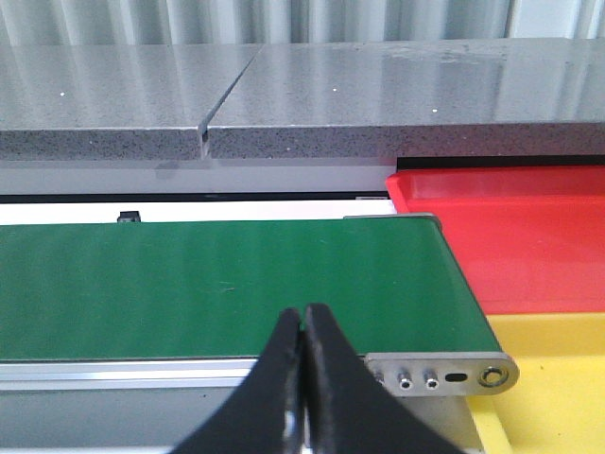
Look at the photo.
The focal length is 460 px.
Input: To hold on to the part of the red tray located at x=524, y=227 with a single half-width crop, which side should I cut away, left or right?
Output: left
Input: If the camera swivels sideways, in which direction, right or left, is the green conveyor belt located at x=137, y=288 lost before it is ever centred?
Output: right
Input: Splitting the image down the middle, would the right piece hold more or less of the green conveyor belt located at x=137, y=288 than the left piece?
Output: less
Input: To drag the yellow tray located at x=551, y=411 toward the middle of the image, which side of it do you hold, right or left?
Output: left
